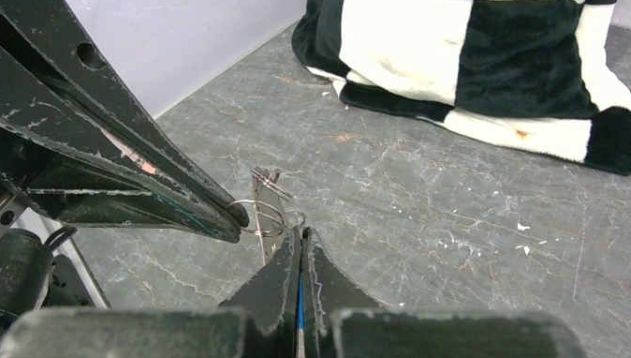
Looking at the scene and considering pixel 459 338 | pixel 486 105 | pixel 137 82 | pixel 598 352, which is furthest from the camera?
pixel 137 82

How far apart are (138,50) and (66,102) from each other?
1.914 ft

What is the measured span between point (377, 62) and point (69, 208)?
0.41 meters

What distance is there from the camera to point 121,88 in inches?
5.40

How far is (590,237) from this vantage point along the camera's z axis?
0.38 metres

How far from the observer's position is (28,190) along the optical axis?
0.481 ft

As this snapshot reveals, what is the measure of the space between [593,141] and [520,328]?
47.7 centimetres

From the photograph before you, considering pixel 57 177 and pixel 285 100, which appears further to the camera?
pixel 285 100

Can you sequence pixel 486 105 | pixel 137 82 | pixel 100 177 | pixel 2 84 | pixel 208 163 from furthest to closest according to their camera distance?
pixel 137 82
pixel 208 163
pixel 486 105
pixel 100 177
pixel 2 84

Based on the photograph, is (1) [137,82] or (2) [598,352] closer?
(2) [598,352]

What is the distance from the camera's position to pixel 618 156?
0.41 metres

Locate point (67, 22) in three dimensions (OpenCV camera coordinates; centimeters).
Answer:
(-7.7, -4.9, 12.5)

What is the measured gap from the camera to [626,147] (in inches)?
16.21

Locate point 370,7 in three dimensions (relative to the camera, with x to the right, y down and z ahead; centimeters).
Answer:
(6.3, -19.8, 47.5)

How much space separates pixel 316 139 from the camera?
52.8cm

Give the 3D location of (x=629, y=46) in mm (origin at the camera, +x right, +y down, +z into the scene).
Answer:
(398, -167, 523)

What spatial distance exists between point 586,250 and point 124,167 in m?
0.40

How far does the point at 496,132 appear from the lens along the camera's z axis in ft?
1.52

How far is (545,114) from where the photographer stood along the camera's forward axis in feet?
1.47

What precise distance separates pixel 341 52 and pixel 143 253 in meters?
0.35

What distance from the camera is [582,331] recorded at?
327 millimetres

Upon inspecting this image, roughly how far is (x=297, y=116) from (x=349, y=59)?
4.08 inches

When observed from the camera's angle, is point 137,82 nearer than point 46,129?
No
